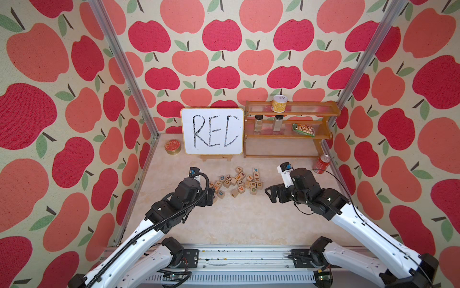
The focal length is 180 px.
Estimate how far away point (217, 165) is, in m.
1.062
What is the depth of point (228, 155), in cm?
105.4
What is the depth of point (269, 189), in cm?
69.2
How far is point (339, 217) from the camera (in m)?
0.480
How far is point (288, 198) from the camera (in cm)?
65.6
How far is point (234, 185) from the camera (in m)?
0.976
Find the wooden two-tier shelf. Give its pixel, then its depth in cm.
(301, 131), 97.2 cm
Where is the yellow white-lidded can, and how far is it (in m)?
(278, 106), 0.903 m
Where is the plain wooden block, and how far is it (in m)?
(235, 192), 0.944 m
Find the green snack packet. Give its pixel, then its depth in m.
(308, 130), 0.961 m
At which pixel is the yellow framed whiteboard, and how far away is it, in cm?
(207, 131), 99.3 cm
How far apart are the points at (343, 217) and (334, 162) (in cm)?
76.3
